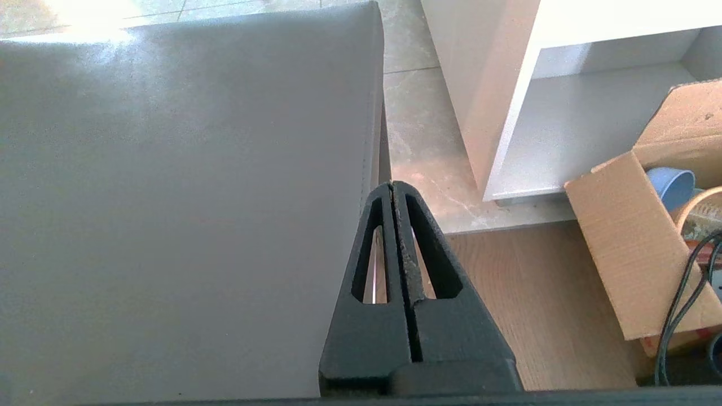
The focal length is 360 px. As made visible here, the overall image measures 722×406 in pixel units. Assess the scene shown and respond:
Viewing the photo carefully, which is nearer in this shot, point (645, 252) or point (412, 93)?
point (645, 252)

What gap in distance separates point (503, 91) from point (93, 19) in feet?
5.613

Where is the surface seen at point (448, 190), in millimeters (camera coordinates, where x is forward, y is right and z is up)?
(869, 203, 33)

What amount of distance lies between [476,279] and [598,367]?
0.254 m

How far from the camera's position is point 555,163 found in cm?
73.8

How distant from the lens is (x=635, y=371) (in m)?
0.629

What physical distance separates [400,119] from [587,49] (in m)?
0.468

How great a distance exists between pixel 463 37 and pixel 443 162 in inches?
11.48

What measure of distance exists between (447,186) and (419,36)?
62.5 cm

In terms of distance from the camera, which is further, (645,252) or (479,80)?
(479,80)

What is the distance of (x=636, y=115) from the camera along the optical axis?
30.43 inches

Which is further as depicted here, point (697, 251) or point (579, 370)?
point (579, 370)

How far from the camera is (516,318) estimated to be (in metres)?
0.697

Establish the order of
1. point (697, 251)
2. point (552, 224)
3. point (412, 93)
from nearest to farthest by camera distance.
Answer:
point (697, 251) → point (552, 224) → point (412, 93)

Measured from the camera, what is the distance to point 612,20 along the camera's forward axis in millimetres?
438

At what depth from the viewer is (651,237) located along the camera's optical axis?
0.540m

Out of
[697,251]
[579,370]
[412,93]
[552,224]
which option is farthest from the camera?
[412,93]

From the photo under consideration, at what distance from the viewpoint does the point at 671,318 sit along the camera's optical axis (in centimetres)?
48.5

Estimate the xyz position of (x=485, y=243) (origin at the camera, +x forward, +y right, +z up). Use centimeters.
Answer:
(78.5, 26.4, -8.5)

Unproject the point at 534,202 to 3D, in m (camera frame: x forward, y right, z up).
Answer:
(0.827, 0.390, 0.005)

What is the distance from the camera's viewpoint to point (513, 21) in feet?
1.721

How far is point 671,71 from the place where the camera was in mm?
825
